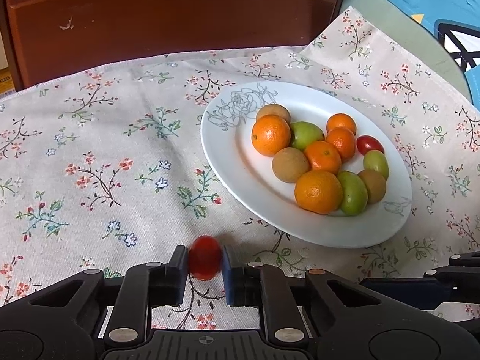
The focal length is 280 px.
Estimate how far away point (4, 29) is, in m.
0.203
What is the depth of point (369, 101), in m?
0.329
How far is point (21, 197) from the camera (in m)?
0.183
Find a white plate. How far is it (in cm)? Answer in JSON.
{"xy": [229, 150], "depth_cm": 22.1}
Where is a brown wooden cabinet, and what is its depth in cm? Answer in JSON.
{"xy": [169, 13], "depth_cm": 27.3}
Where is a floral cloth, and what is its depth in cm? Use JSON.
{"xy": [55, 169], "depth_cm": 20.3}
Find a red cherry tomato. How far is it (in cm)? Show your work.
Position in the image: (205, 262)
Edges: (205, 236), (205, 280)
Apparent size = 280 − 236 = 44 px
True size ≈ 2.5 cm
Depth = focal length × true size / apparent size = 280 × 2.5 / 44 = 15.9 cm
